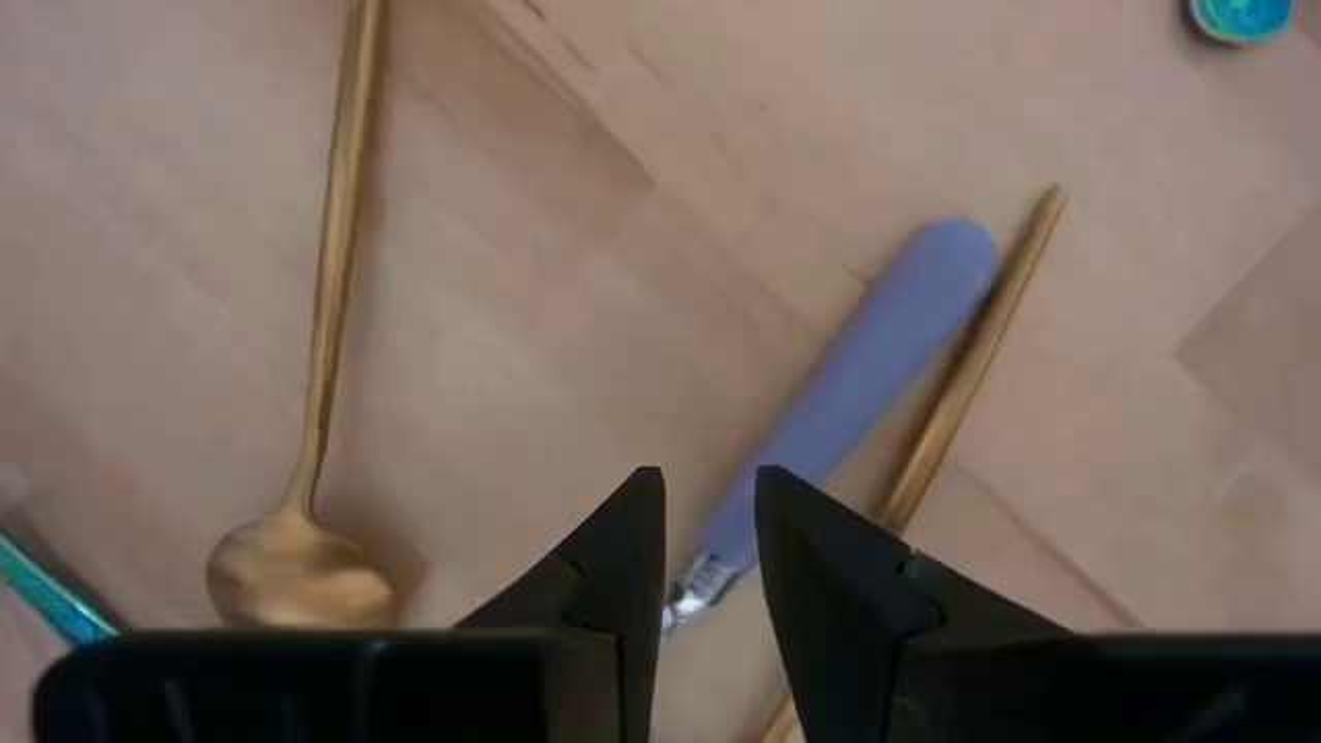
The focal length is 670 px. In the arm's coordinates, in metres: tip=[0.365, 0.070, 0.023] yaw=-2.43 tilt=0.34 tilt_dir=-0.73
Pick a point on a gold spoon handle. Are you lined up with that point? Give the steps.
Gold spoon handle: pixel (969, 351)
Going straight down, the gripper lands at: (713, 459)
Gap right in the image ≈ 0.053 m
Gap up in the image ≈ 0.023 m
Image right, in the arm's axes = (cos(yaw), sin(yaw)) = (cos(-2.43), sin(-2.43)) = (-0.757, -0.653)
Image up, in the arm's axes = (-sin(yaw), cos(yaw)) = (0.653, -0.757)
Move = gap right × image right + gap up × image up = 0.053 × (-0.757, -0.653) + 0.023 × (0.653, -0.757) = (-0.025, -0.052) m
Goal = tip + move = (0.365, 0.070) + (-0.025, -0.052) = (0.340, 0.018) m
Distance to move = √((-0.025)² + (-0.052)²) = 0.058 m
Lined up (within 0.02 m)? 0.058 ≥ 0.02, so no
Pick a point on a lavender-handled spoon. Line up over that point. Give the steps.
Lavender-handled spoon: pixel (847, 401)
Going straight down, the gripper lands at: (713, 459)
Gap right in the image ≈ 0.027 m
Gap up in the image ≈ 0.013 m
Image right, in the arm's axes = (cos(yaw), sin(yaw)) = (cos(-2.43), sin(-2.43)) = (-0.757, -0.653)
Image up, in the arm's axes = (-sin(yaw), cos(yaw)) = (0.653, -0.757)
Move = gap right × image right + gap up × image up = 0.027 × (-0.757, -0.653) + 0.013 × (0.653, -0.757) = (-0.012, -0.027) m
Goal = tip + move = (0.365, 0.070) + (-0.012, -0.027) = (0.353, 0.043) m
Distance to move = √((-0.012)² + (-0.027)²) = 0.030 m
Lined up already (within 0.02 m)? 0.030 ≥ 0.02, so no
